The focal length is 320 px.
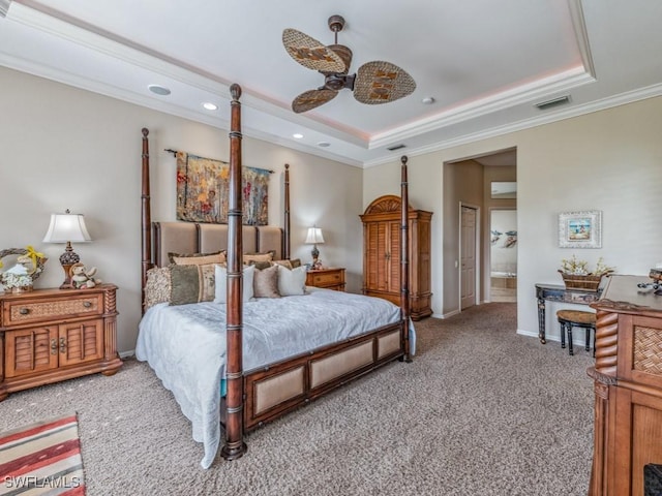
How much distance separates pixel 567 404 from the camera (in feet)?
8.34

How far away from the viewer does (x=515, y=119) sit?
14.3ft

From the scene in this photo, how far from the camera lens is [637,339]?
1.07m

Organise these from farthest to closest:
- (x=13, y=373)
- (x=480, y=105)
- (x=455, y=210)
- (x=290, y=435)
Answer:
(x=455, y=210) > (x=480, y=105) > (x=13, y=373) > (x=290, y=435)

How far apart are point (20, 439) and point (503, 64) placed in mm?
5156

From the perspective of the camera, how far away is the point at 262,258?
4.23 metres

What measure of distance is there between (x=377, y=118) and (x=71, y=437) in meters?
4.76

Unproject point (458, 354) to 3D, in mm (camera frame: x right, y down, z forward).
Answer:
(1486, 1245, 3670)

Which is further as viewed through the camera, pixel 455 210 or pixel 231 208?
pixel 455 210

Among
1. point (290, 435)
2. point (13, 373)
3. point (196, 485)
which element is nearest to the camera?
point (196, 485)

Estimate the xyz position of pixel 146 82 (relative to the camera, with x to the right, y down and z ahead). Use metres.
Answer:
(-1.93, -1.73, 3.29)

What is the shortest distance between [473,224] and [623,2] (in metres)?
4.70

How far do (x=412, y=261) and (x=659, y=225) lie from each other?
2.93 meters

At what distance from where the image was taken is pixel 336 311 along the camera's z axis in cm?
285

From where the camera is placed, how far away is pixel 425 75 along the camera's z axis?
3535mm

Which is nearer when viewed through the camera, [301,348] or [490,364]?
[301,348]

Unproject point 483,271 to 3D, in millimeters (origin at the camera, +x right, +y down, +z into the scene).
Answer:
(3432, 524, 7098)

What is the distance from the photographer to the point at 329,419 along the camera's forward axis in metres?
2.34

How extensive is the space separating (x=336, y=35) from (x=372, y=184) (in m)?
3.81

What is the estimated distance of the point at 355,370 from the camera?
2855 mm

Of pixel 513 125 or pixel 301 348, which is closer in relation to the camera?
pixel 301 348

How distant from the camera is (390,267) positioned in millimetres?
5582

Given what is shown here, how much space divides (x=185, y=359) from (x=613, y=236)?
4741 millimetres
